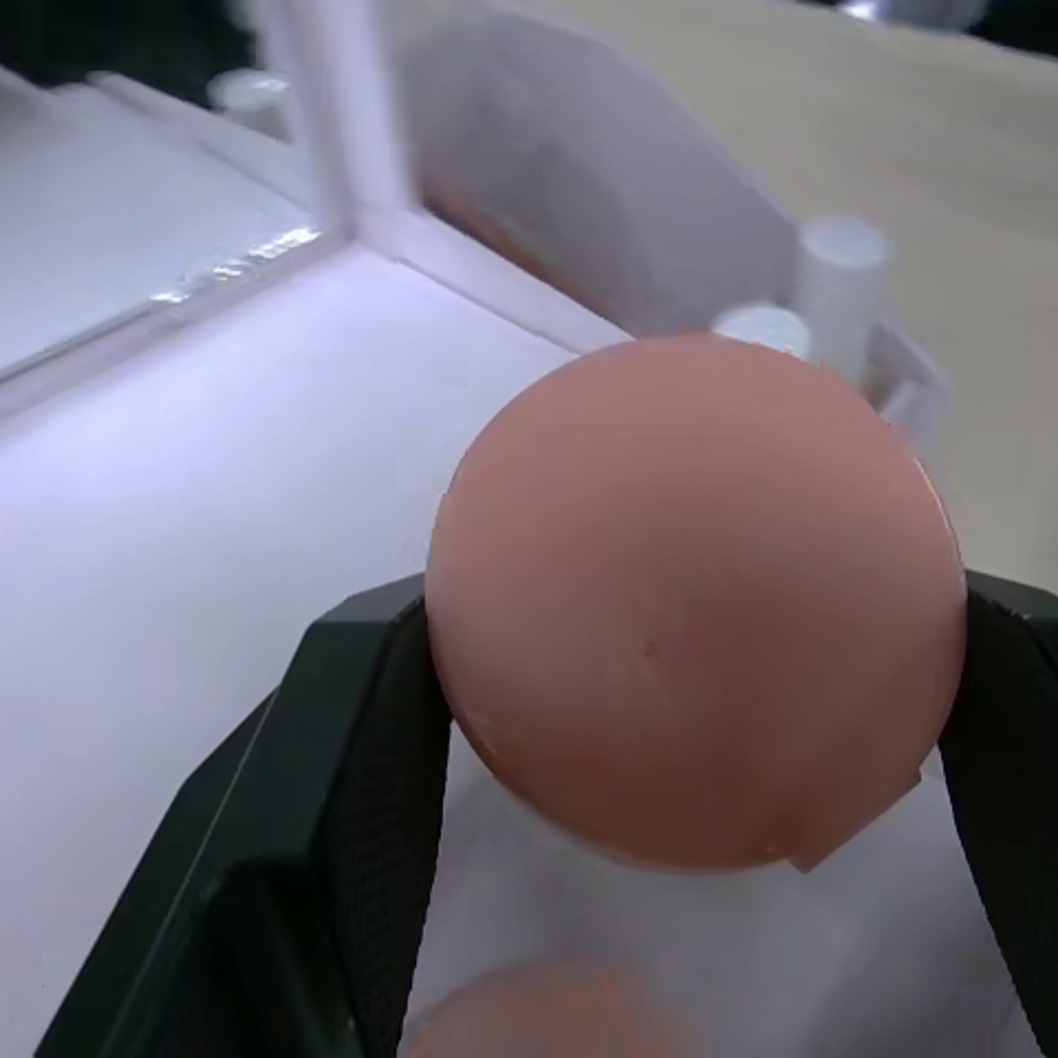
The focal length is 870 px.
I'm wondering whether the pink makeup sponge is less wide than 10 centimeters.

yes

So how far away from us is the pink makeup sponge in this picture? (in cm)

From the lens, the pink makeup sponge is about 8.3 centimeters away.

